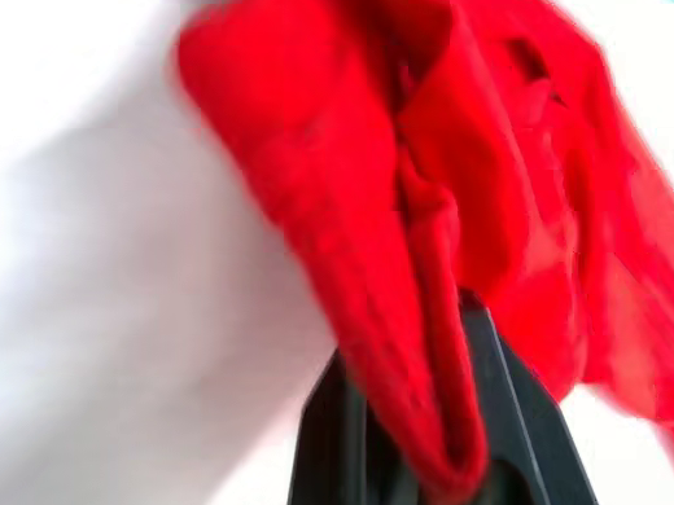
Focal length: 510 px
What's the length of the vector from the spot at column 519, row 7 to the spot at column 12, row 113?
A) 12.5 centimetres B) 39.9 centimetres C) 22.3 centimetres D) 71.2 centimetres
Answer:
C
For this photo, is the spot at column 11, row 320 or the spot at column 563, row 22 closer to the camera?
A) the spot at column 11, row 320 B) the spot at column 563, row 22
Answer:
A
Camera-to-spot at column 12, row 113 range?
A) 3.4 centimetres B) 12.1 centimetres C) 1.8 centimetres D) 6.4 centimetres
Answer:
B
How far is the spot at column 88, row 462 from where the picture was taken?
A) 6.9 centimetres B) 10.4 centimetres
Answer:
B
